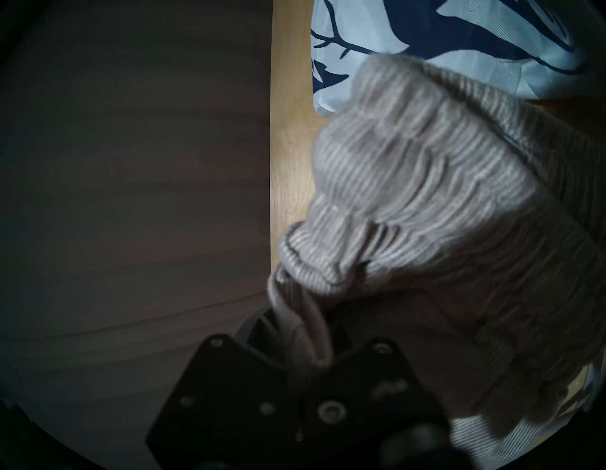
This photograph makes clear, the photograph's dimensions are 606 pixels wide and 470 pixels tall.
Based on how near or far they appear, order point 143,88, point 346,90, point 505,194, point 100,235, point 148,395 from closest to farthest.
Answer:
point 505,194, point 346,90, point 143,88, point 100,235, point 148,395

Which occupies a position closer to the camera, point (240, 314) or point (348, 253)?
point (348, 253)

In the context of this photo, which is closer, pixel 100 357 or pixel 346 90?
pixel 346 90

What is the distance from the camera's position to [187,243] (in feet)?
2.503

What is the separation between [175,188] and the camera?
0.696 m

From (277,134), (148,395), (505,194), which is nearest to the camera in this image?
(505,194)

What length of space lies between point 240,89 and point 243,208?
39.7 centimetres

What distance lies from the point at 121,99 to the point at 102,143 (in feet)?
0.438

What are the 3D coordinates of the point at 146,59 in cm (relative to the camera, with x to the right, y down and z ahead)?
(-43.2, -48.9, 53.7)

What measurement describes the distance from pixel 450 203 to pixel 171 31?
853mm

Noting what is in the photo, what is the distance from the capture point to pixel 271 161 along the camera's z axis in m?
0.313

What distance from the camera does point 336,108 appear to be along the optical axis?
0.159 meters

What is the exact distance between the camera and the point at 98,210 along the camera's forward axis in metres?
0.596

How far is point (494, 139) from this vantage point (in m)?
0.067

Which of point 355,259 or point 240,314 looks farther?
point 240,314

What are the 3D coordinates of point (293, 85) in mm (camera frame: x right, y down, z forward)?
(-6, -165, 244)

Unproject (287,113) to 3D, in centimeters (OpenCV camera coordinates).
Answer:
(-1.5, -14.2, 26.4)

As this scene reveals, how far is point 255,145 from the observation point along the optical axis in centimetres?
78.5

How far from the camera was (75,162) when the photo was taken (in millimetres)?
524

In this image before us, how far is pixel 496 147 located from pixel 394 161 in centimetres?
3.5

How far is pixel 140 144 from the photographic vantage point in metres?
0.607

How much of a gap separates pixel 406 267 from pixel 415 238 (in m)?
0.013

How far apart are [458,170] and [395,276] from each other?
1.96 inches
